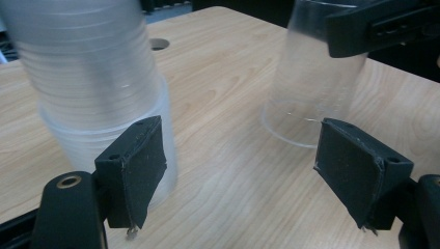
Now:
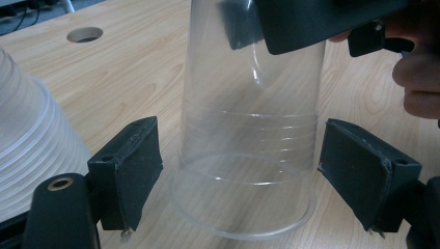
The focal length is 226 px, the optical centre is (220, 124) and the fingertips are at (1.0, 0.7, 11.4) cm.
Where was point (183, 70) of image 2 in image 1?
[239, 81]
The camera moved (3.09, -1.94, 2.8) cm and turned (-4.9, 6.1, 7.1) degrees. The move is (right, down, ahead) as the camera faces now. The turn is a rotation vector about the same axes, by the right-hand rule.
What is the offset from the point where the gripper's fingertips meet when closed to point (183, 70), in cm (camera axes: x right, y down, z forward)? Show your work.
Same point in image 1: (239, 81)
Lens distortion: small
With the camera's turn undone = (239, 81) rotated by (4.9, -6.1, -7.1) degrees = (208, 60)
Disparity in x = 208 - 183 = 25 px
Pixels from centre = 208 - 220 = -12 px
Depth = (focal length * move right - pixels from centre * move ahead) / disparity = (226 * 3.09 - (-12) * 2.8) / 25 = (698.34 - (-33.6)) / 25 = 731.94 / 25 = 29.3 cm
Right of the camera = (x - centre x) * depth / focal length = (183 - 220) * 29.3 / 226 = -4.8 cm
Down from the camera = (y - centre y) * depth / focal length = (70 - 124) * 29.3 / 226 = -7.0 cm
Offset = (right, down, depth) - fingertips = (-4.8, -7.0, 29.3) - (1.0, 0.7, 11.4) = (-5.8, -7.7, 17.9) cm
If I closed now, would that point be between the fingertips? no
